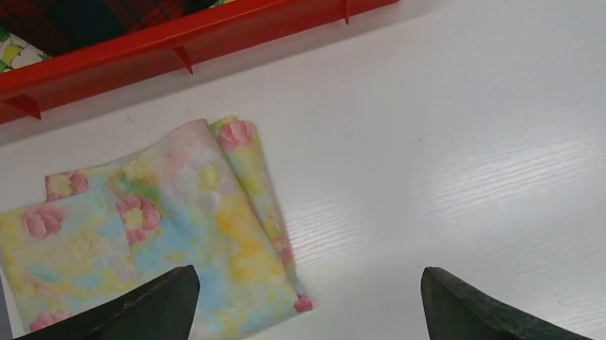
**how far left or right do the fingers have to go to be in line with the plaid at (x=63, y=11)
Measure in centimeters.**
Left: 21 centimeters

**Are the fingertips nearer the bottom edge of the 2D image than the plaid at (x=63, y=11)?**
Yes

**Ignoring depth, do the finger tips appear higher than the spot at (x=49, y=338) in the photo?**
Yes

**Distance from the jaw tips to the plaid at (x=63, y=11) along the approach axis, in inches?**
11 inches

